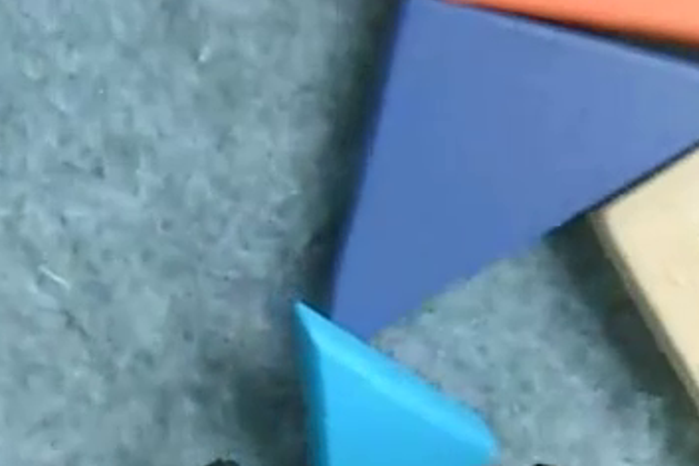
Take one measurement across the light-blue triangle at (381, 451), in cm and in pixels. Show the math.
True size ≈ 2.5 cm
Opposite edges: (307, 459), (494, 441)
Size in pixels = sqrt((494 - 307)^2 + (459 - 441)^2) = 188 px
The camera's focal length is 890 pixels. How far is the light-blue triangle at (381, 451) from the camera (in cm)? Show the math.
Distance from the camera = focal length * true size / size in pixels = 890 * 2.5 / 188 = 11.8 cm
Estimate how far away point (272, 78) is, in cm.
11.7
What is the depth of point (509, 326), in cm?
12.3
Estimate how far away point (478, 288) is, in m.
0.122
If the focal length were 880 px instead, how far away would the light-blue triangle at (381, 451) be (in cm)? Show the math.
Distance from the camera = focal length * true size / size in pixels = 880 * 2.5 / 188 = 11.7 cm
